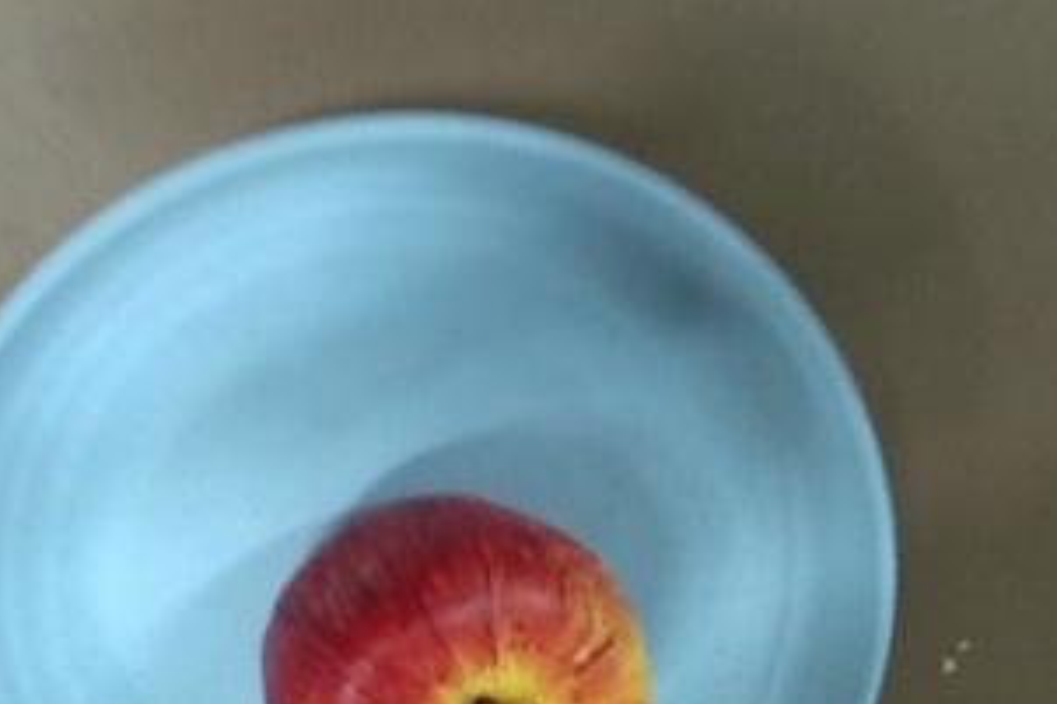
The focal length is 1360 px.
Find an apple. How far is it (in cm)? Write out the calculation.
Pixel: (453, 649)
Opposite edges: (267, 698), (649, 698)
Size in pixels = 649 - 267 = 382 px
True size ≈ 6.8 cm
Distance = focal length * true size / size in pixels = 1360 * 6.8 / 382 = 24.2 cm
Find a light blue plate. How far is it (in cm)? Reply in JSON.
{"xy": [358, 309], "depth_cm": 27.6}
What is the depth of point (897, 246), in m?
0.288
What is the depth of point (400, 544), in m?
0.244
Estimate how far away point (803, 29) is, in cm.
27.7
